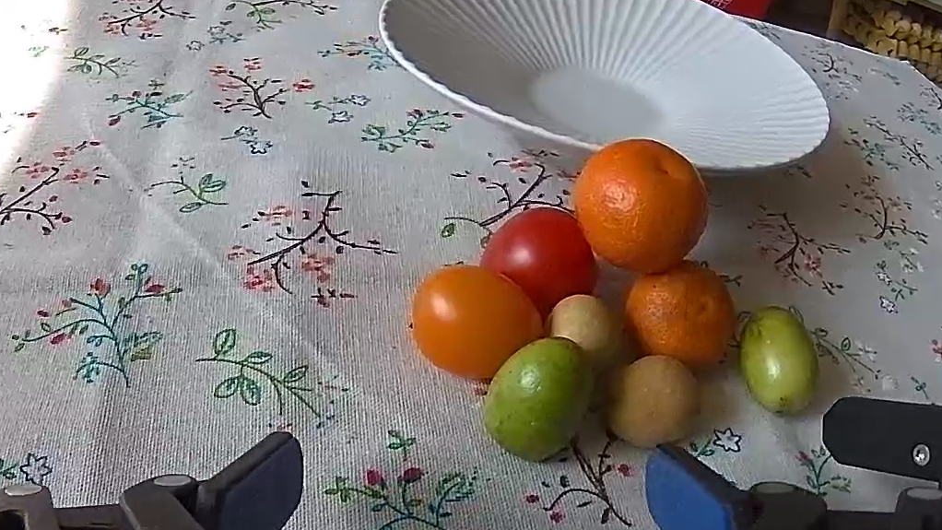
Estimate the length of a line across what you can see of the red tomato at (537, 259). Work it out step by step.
True span ≈ 3.1 cm
Edge pixels: (515, 214), (559, 301)
Span in pixels = √((559 - 515)² + (301 - 214)²) = 97 px
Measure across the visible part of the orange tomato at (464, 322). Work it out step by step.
True span ≈ 3.3 cm
Edge pixels: (423, 357), (513, 282)
Span in pixels = √((513 - 423)² + (357 - 282)²) = 117 px
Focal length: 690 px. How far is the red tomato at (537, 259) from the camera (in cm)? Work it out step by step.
Depth = focal length × true span / span in pixels = 690 × 3.1 / 97 = 22.1 cm
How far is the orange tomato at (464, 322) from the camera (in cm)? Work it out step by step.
Depth = focal length × true span / span in pixels = 690 × 3.3 / 117 = 19.5 cm
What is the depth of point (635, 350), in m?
0.205
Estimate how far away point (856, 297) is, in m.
0.258
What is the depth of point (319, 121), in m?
0.287
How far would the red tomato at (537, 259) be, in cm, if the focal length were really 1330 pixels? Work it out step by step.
Depth = focal length × true span / span in pixels = 1330 × 3.1 / 97 = 42.5 cm
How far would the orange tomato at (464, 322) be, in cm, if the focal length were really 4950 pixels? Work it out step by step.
Depth = focal length × true span / span in pixels = 4950 × 3.3 / 117 = 139.6 cm
